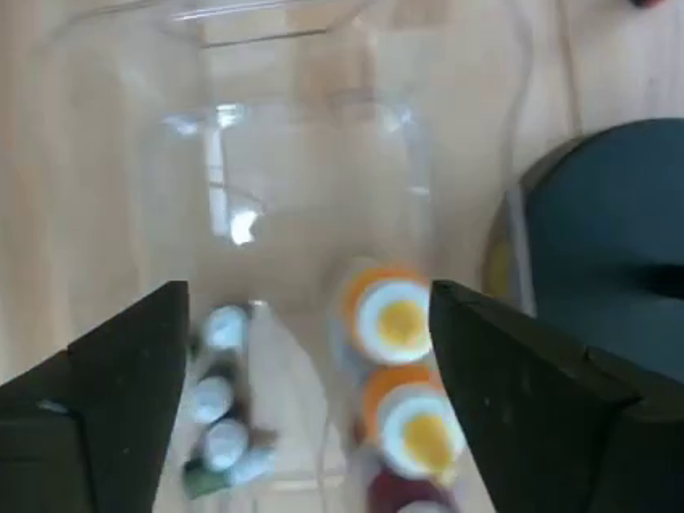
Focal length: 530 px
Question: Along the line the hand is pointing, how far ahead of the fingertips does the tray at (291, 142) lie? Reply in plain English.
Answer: The fingertips would come level with the tray at (291, 142) after a forward move of 0.175 meters.

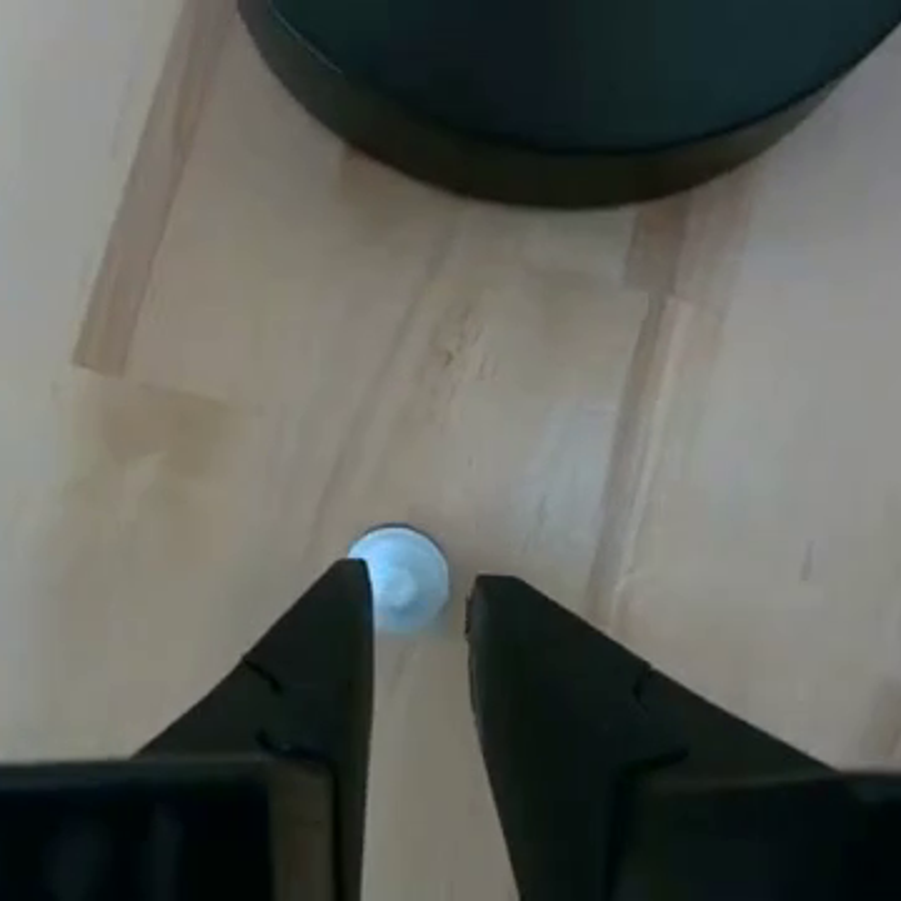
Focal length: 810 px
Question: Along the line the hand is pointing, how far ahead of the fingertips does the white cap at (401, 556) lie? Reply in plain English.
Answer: The fingertips would come level with the white cap at (401, 556) after a forward move of 0.047 meters.

